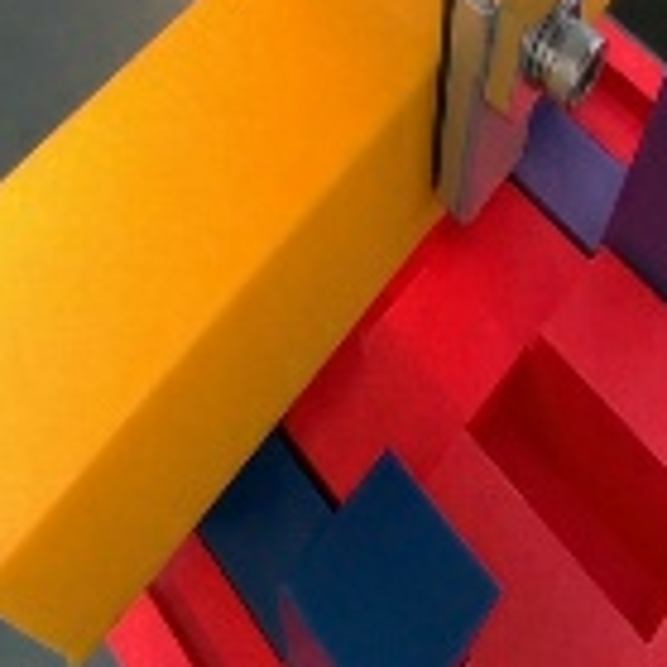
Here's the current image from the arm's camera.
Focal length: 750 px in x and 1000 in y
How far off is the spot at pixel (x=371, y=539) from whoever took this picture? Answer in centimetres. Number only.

14

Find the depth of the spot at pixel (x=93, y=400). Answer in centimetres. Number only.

10

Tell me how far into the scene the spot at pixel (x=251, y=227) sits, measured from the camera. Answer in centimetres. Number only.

11

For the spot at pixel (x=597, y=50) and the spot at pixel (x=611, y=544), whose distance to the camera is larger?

spot at pixel (x=611, y=544)

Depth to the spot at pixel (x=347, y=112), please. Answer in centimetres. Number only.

11

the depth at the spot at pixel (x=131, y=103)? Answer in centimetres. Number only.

11

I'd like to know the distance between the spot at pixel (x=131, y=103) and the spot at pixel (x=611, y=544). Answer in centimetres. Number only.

20

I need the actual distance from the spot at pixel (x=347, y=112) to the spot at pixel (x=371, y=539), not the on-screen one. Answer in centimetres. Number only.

6

